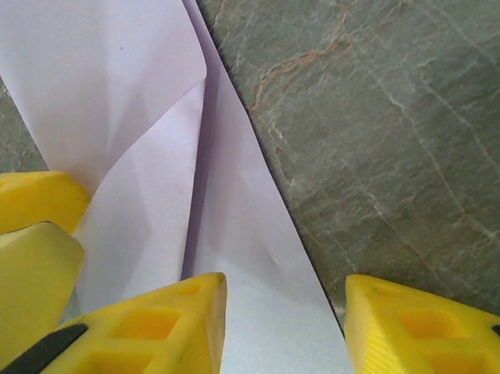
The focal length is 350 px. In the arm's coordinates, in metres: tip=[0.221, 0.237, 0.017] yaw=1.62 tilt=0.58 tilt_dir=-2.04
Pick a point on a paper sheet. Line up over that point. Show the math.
Paper sheet: pixel (91, 97)
Where the gripper would land: (296, 280)
Gap right in the image ≈ -0.084 m
Gap up in the image ≈ 0.052 m
Image right, in the arm's axes = (cos(yaw), sin(yaw)) = (cos(1.62), sin(1.62)) = (-0.049, 0.999)
Image up, in the arm's axes = (-sin(yaw), cos(yaw)) = (-0.999, -0.049)
Move = gap right × image right + gap up × image up = -0.084 × (-0.049, 0.999) + 0.052 × (-0.999, -0.049) = (-0.048, -0.086) m
Goal = tip + move = (0.221, 0.237) + (-0.048, -0.086) = (0.173, 0.151) m
Length of the move = √((-0.048)² + (-0.086)²) = 0.098 m
Lined up already (within 0.02 m)? 0.098 ≥ 0.02, so no
